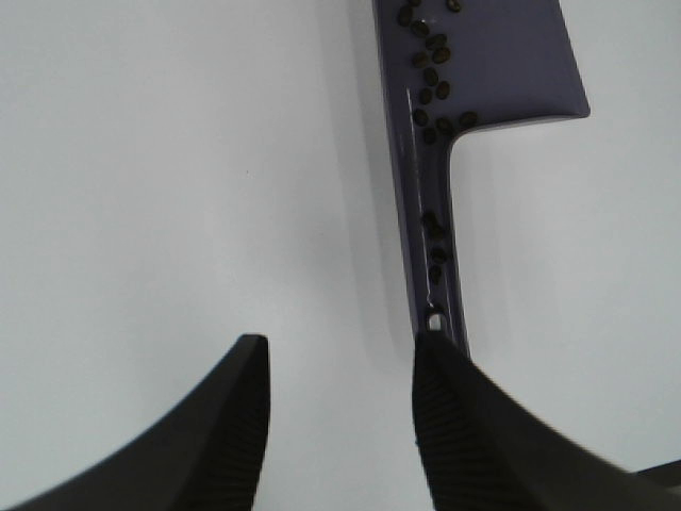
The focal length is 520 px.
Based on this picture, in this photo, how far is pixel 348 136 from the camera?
314 mm

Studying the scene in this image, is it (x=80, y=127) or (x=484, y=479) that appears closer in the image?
(x=484, y=479)

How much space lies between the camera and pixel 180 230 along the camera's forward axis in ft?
1.032

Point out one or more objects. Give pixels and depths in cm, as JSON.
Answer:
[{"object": "coffee beans", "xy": [431, 75], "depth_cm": 31.1}, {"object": "handle", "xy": [433, 250], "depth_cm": 31.7}]

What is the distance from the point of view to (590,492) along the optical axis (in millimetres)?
62

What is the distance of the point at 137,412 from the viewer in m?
0.321

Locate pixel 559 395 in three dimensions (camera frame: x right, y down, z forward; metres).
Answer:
(0.137, 0.101, 0.328)

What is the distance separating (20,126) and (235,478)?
0.296 m

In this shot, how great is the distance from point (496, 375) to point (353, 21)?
23.0cm

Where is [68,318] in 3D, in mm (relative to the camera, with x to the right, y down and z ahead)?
(-161, 52, 316)

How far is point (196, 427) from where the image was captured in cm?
7.9

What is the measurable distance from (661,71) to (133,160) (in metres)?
0.319

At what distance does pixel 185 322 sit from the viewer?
318 mm

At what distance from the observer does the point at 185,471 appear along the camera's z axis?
6.7cm

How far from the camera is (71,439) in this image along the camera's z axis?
1.051ft

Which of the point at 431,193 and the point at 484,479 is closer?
the point at 484,479

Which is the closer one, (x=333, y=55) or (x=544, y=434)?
(x=544, y=434)

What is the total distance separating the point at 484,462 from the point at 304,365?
256 mm
